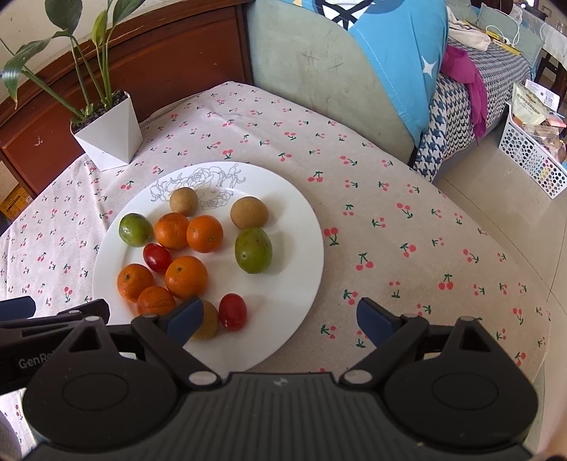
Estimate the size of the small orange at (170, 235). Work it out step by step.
True span ≈ 3.0 cm
Edge pixels: (169, 249), (172, 212)
Apparent span = √((172 - 169)² + (249 - 212)²) = 37 px
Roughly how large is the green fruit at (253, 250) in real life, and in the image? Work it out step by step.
True span ≈ 3.3 cm
Edge pixels: (253, 227), (253, 273)
Apparent span = 273 - 227 = 46 px
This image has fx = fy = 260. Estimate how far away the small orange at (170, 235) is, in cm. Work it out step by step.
Distance from the camera = focal length × true span / apparent span = 260 × 3.0 / 37 = 21.1 cm
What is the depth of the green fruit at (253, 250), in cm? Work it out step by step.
Distance from the camera = focal length × true span / apparent span = 260 × 3.3 / 46 = 18.7 cm
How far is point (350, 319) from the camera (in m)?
0.18
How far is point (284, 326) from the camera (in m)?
0.17
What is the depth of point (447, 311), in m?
0.17
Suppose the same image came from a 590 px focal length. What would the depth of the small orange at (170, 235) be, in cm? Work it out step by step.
Distance from the camera = focal length × true span / apparent span = 590 × 3.0 / 37 = 47.8 cm
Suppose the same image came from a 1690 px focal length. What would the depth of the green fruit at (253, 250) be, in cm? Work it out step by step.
Distance from the camera = focal length × true span / apparent span = 1690 × 3.3 / 46 = 121.2 cm
